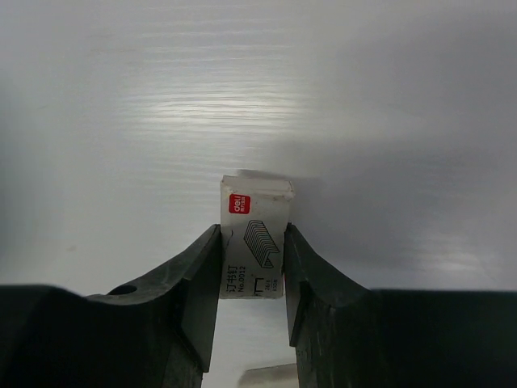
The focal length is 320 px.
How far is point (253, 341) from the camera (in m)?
0.175
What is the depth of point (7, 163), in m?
0.175
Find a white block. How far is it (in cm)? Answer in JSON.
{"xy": [253, 242], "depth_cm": 13.2}
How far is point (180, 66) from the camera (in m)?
0.142
